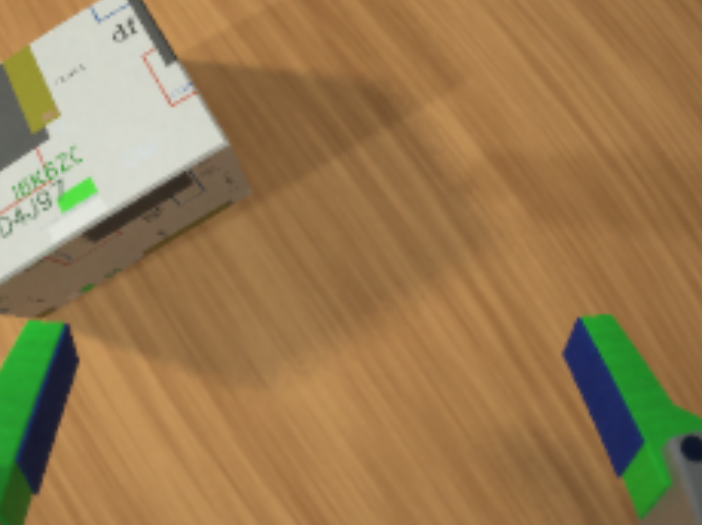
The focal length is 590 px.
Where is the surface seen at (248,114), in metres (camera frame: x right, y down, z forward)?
(-0.028, -0.041, 0.158)

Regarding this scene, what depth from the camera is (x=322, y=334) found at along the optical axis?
152 millimetres

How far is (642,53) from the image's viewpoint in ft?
0.55

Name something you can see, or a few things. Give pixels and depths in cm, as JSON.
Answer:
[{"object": "box", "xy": [68, 163], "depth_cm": 11.2}]

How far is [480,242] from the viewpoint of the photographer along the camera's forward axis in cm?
15.7

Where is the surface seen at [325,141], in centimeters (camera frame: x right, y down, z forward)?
(-0.7, -3.3, 15.9)

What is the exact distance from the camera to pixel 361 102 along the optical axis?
0.527ft

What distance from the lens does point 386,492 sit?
0.15 meters

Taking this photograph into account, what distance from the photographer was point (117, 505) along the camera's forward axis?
142 millimetres

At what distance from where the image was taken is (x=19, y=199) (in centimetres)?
11.0

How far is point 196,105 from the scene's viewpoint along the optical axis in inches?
4.51
